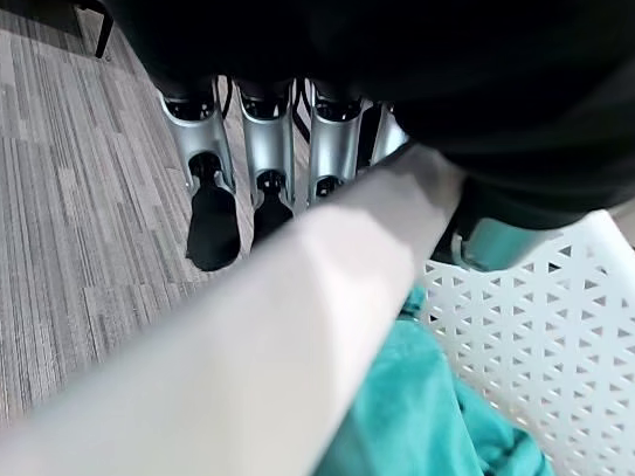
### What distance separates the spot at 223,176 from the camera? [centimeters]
11.9 cm

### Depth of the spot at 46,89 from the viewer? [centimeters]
97.7 cm

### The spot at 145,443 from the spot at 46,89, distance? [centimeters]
125.1 cm

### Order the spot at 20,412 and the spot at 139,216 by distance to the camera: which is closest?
The spot at 20,412

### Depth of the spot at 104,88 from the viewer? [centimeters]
111.7 cm

